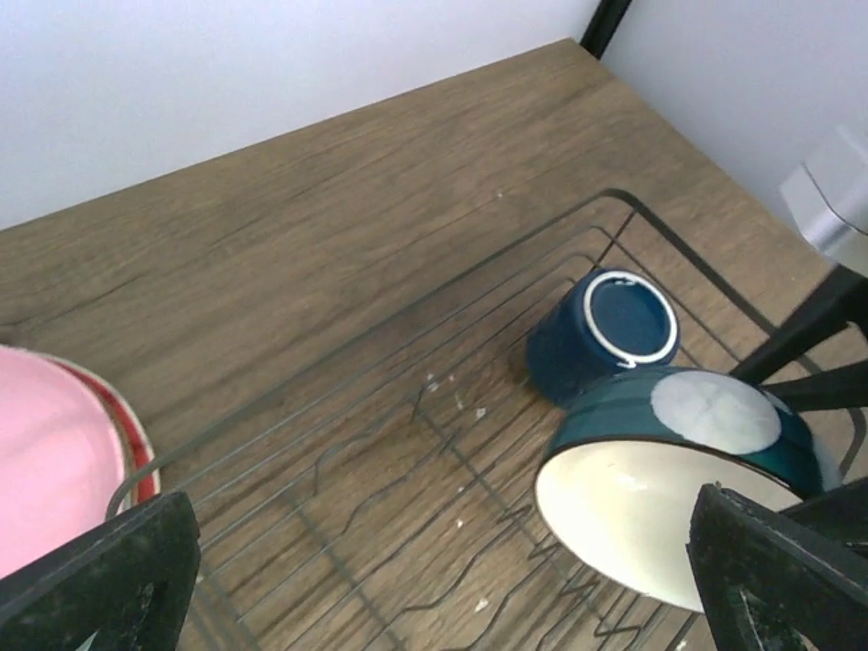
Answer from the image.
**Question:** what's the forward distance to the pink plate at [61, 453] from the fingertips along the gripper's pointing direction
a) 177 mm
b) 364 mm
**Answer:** a)

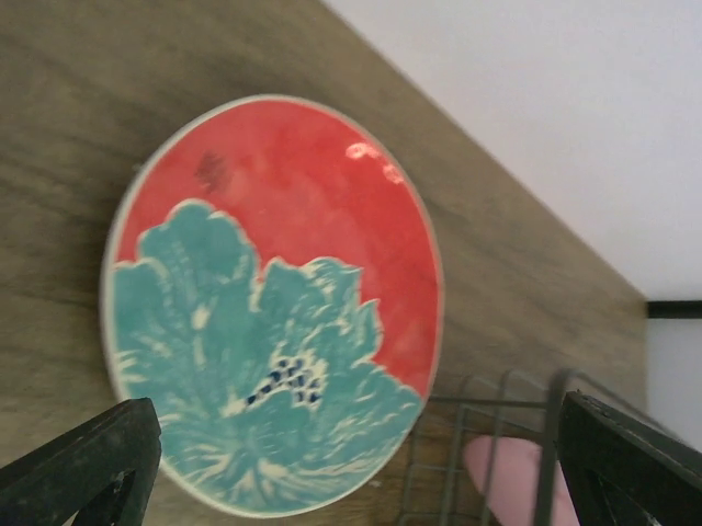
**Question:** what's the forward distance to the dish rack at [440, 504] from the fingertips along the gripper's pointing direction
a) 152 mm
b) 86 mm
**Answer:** a)

